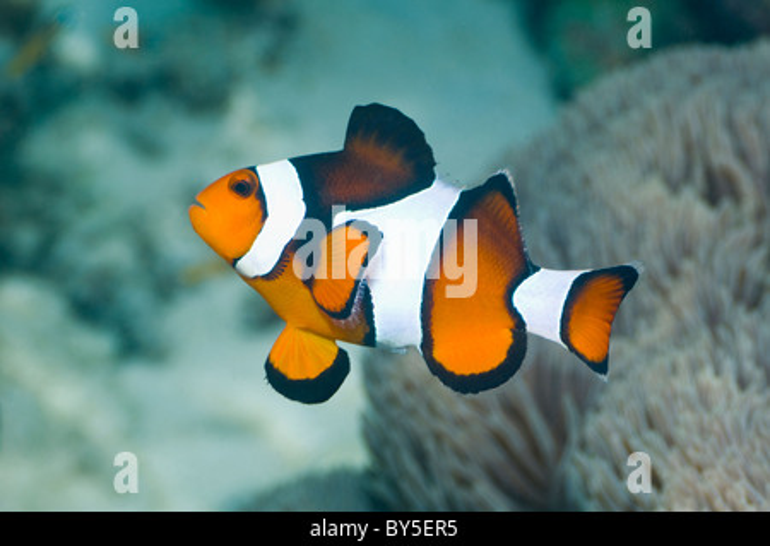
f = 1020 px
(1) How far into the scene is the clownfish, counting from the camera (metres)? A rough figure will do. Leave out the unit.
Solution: 0.18
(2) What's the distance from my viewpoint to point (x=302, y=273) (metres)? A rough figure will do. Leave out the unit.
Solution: 0.17
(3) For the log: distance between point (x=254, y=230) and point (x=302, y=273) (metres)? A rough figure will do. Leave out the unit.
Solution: 0.01
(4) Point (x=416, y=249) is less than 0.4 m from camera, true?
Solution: Yes
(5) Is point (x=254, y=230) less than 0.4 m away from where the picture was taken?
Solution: Yes
